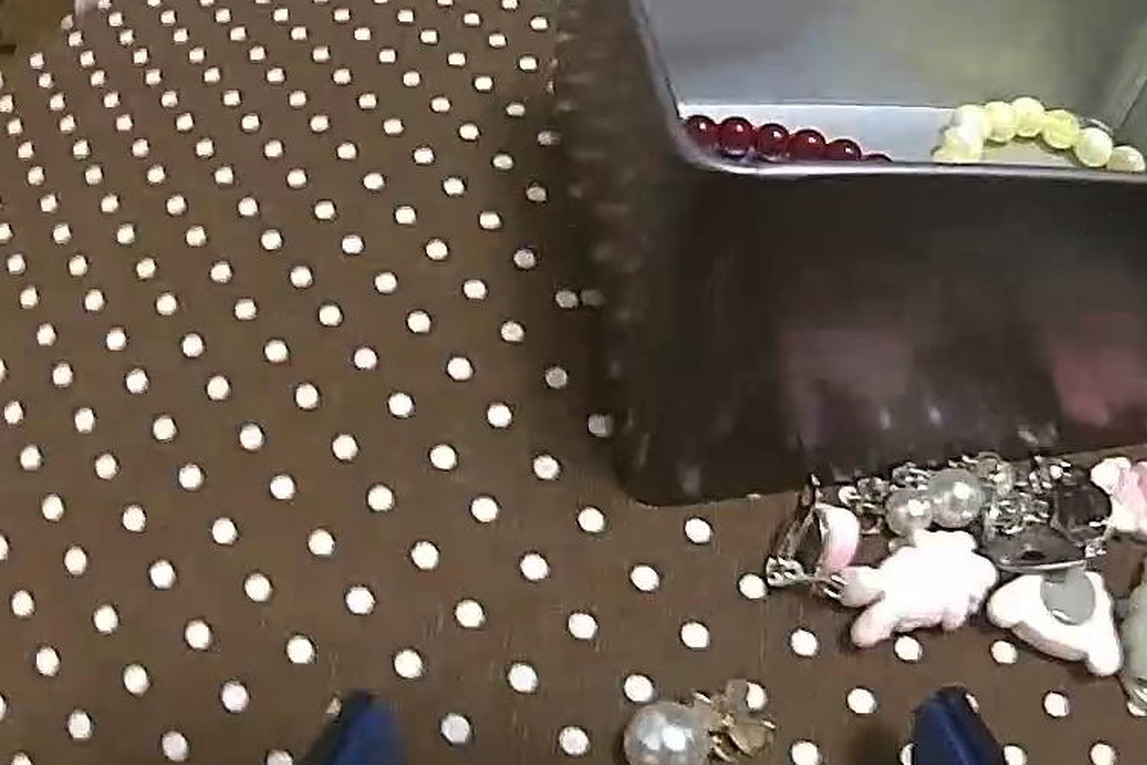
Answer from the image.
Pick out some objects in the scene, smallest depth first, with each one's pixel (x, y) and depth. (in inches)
1. charm bracelet: [1043, 514]; 6.0 in
2. red bead bracelet: [733, 136]; 7.3 in

